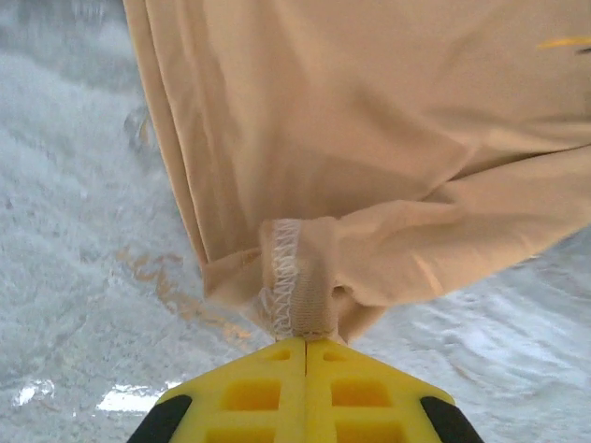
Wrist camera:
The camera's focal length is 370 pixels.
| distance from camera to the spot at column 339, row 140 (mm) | 186 |
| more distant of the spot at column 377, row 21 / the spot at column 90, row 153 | spot at column 377, row 21 |
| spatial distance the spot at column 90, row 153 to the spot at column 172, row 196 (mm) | 38 |
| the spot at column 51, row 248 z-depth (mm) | 152 |
